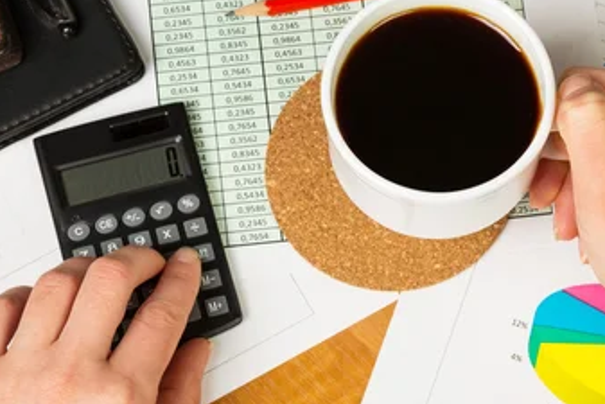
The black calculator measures 6.9 centimeters across.
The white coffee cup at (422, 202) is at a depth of 50.4 centimeters.
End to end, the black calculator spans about 10.4 centimeters.
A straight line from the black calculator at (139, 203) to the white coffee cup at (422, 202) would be 13.9 centimeters long.
